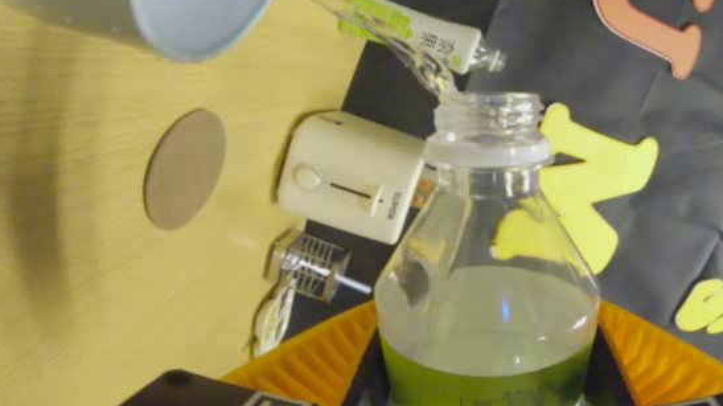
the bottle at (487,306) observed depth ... 96 millimeters
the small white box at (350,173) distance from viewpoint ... 522 millimeters
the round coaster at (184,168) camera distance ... 370 millimeters
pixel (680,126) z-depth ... 676 millimeters
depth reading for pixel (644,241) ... 787 millimeters
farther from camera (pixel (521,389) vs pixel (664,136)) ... Pixel (664,136)
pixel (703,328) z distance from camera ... 859 millimeters
